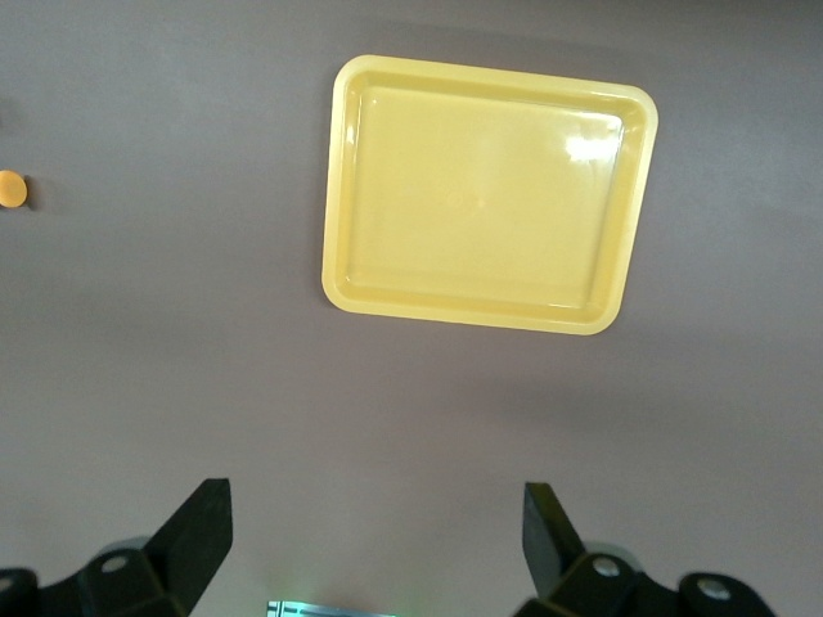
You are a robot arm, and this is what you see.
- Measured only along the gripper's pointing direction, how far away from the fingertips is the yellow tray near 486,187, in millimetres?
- 405 mm or so.
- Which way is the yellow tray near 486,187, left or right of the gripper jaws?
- Right, no doubt.
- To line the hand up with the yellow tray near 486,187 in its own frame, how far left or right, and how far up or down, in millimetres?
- It's 94 mm to the right and 150 mm up.
